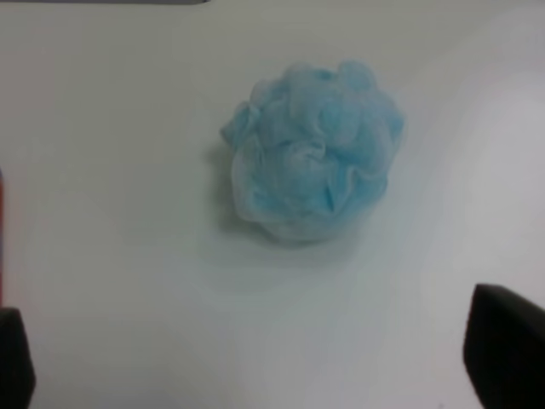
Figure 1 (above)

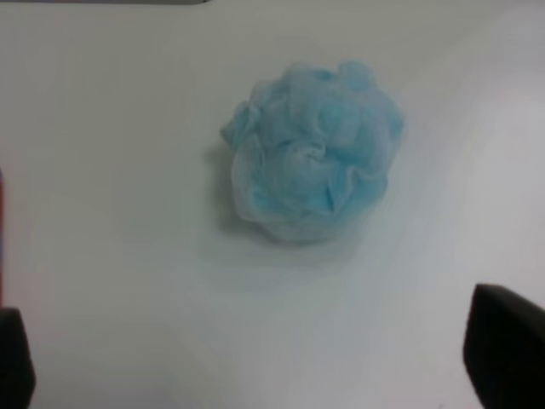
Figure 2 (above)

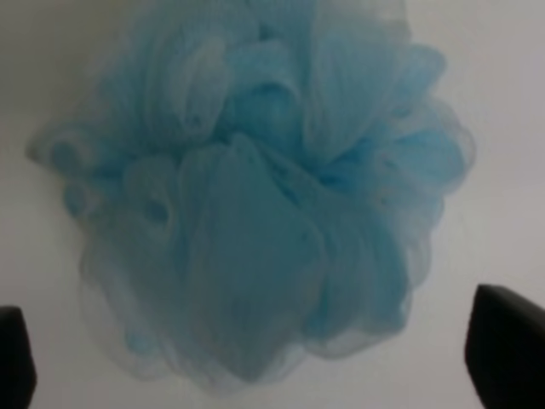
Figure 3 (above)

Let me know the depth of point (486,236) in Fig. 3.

0.259 m

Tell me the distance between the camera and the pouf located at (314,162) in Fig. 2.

0.331 m

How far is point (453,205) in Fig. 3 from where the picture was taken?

0.254 m

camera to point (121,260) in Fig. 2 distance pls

0.409 m

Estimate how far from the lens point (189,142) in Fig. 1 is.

0.470 m

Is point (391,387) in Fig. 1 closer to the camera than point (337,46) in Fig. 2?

Yes

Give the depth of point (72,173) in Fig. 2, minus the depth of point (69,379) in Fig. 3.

0.196 m

